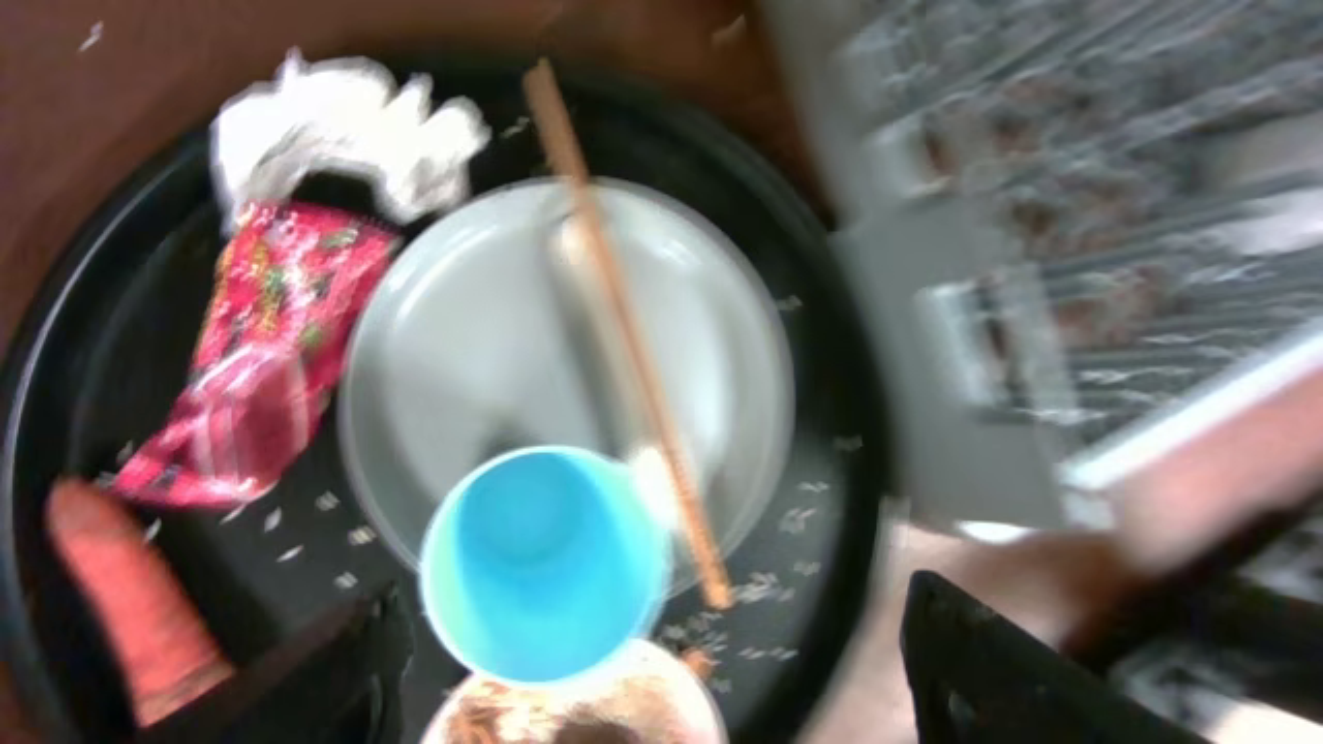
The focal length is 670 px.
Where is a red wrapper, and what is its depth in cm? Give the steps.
Location: (304, 257)
Edge pixels: (190, 505), (331, 211)
Span in the image = sqrt((331 - 190)^2 + (505 - 211)^2) = 326 px
Physical span: about 12.0 cm
Depth = focal length * physical span / span in the image = 670 * 12.0 / 326 = 24.7 cm
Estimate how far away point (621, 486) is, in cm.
23.8
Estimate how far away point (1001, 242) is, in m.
0.251
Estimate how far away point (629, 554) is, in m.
0.241
